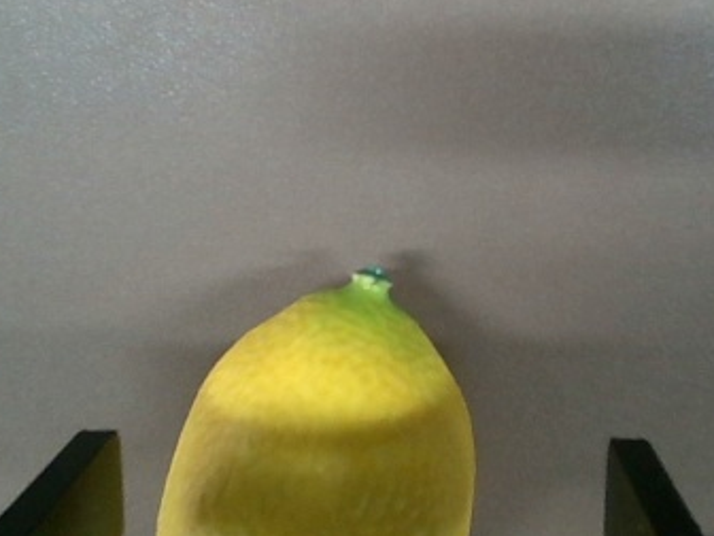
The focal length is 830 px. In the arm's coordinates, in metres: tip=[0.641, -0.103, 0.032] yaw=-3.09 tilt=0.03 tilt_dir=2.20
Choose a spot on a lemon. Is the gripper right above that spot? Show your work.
Lemon: at (315, 488)
Going straight down, the gripper lands at: (365, 478)
Offset right in the picture ~ -0.008 m
Offset up in the picture ~ 0.009 m
Picture right, in the arm's axes = (cos(yaw), sin(yaw)) = (cos(-3.09), sin(-3.09)) = (-0.999, -0.052)
Picture up, in the arm's axes = (-sin(yaw), cos(yaw)) = (0.052, -0.999)
Move = offset right * picture right + offset up * picture up = -0.008 * (-0.999, -0.052) + 0.009 * (0.052, -0.999) = (0.008, -0.009) m
New position = tip + move = (0.641, -0.103) + (0.008, -0.009) = (0.649, -0.112) m
Length of the move = sqrt(0.008**2 + (-0.009)**2) = 0.012 m
Lined up (within 0.02 m)? 0.012 < 0.02, so yes
